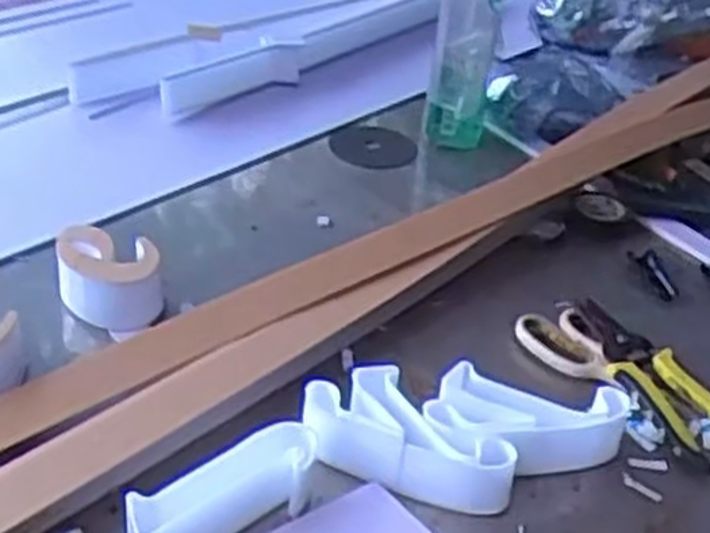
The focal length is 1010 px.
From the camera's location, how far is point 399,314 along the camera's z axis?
0.80 m

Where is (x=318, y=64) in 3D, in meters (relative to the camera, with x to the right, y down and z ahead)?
(-0.042, -0.232, 1.163)

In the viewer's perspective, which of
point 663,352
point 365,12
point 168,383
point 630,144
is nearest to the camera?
point 168,383

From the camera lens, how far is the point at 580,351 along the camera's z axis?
77.6cm

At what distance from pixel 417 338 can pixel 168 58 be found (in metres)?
0.44

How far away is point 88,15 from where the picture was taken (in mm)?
1225

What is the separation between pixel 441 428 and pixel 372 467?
0.164ft

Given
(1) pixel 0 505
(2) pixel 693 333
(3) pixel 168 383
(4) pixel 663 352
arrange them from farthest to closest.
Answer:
(2) pixel 693 333, (4) pixel 663 352, (3) pixel 168 383, (1) pixel 0 505

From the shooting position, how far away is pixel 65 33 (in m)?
1.17

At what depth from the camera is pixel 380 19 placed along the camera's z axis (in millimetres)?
1248

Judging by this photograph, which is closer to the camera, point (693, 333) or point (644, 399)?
point (644, 399)

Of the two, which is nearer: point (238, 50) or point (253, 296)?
point (253, 296)

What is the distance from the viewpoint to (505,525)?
24.58 inches

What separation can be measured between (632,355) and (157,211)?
1.329 feet

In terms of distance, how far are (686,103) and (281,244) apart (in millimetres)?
494

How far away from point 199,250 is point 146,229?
0.157ft

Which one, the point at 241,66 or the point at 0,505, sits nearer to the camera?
the point at 0,505

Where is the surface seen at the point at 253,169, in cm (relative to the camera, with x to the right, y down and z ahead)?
(-9.2, -8.8, 91.7)

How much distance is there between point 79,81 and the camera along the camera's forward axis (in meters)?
1.01

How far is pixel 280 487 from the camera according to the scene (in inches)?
23.47

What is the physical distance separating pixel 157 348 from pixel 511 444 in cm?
24.7

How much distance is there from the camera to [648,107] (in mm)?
1079

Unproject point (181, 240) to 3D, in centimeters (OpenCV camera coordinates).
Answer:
(-14.7, -2.2, 85.9)
